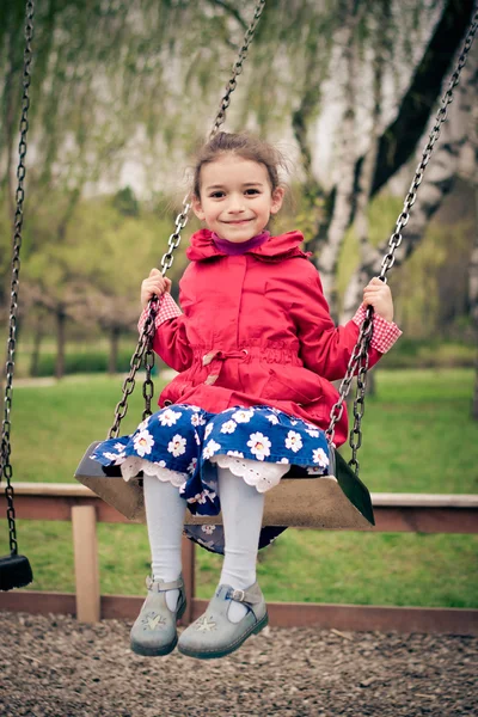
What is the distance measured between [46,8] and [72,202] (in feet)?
7.04

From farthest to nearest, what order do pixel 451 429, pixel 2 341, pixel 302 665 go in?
1. pixel 2 341
2. pixel 451 429
3. pixel 302 665

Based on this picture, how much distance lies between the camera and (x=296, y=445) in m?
2.25

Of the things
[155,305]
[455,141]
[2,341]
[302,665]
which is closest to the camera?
[155,305]

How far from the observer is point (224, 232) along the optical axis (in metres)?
2.59

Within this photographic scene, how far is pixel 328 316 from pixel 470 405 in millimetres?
12808

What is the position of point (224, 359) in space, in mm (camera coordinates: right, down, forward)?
(-43, 2, 2488)

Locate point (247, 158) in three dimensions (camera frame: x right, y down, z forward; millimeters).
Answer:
(27, -592, 2572)

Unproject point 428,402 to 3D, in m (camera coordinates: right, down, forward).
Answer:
(3.53, 0.81, 16.22)

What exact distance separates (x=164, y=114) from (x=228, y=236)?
6853mm

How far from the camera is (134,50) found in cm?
863

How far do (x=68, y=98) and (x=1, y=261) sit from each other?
20.8 ft

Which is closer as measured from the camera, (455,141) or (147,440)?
(147,440)

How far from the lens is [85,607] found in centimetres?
472

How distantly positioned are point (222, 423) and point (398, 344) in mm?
24084

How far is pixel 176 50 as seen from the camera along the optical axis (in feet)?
27.8

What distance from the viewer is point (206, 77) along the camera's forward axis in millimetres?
7926

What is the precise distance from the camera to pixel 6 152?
9.48 m

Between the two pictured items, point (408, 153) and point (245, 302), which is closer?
point (245, 302)

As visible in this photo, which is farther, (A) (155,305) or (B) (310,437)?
(A) (155,305)

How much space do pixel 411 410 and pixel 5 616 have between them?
1054 centimetres

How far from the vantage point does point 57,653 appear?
14.4ft

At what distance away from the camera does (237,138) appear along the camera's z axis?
104 inches
